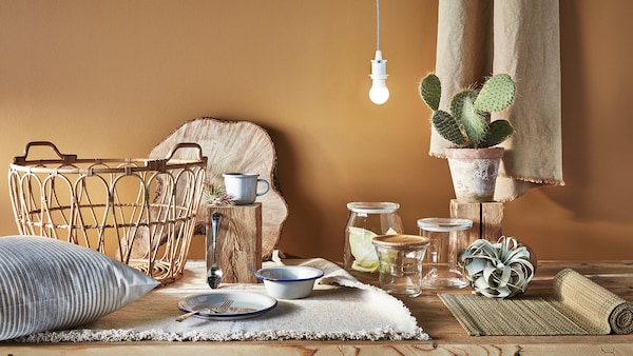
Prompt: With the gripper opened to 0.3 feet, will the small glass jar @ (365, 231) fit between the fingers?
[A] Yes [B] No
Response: B

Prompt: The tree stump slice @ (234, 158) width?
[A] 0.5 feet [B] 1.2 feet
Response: B

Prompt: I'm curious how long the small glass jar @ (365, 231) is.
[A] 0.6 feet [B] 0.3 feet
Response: A

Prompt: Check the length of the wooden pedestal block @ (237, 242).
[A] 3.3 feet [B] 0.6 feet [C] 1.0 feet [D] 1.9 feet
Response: B

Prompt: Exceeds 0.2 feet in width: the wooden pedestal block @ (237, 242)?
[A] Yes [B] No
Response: A

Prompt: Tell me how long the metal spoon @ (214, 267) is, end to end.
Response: 0.6 feet.

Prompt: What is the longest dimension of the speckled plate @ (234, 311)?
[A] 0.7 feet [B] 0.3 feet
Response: A

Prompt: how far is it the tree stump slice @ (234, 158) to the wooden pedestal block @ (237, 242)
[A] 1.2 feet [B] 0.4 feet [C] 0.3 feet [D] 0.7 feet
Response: A

